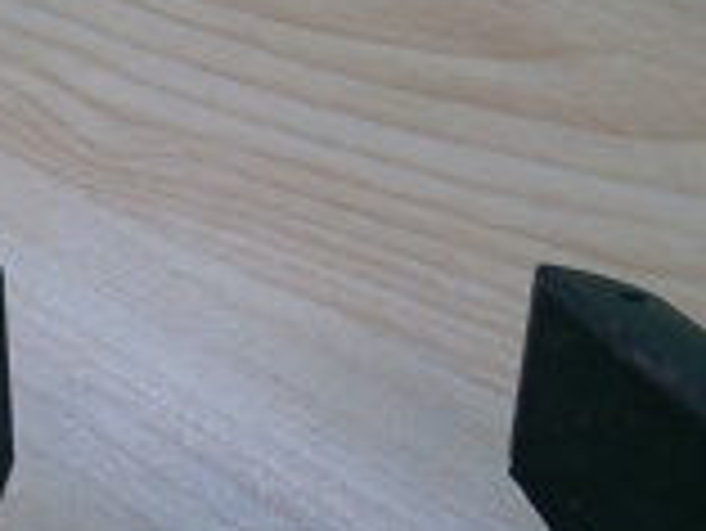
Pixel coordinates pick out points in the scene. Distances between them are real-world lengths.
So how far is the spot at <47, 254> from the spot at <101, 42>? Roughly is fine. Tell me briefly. About 2 in.
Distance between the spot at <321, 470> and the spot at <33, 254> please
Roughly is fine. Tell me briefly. Roughly 2 in.
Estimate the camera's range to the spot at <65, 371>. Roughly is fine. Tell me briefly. About 5 in from the camera.
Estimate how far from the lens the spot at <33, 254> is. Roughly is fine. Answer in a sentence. It's 6 in away.
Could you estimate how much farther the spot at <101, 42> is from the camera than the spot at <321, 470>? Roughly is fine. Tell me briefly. 2 in, approximately.
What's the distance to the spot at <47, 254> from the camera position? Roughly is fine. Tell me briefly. 6 in or so.
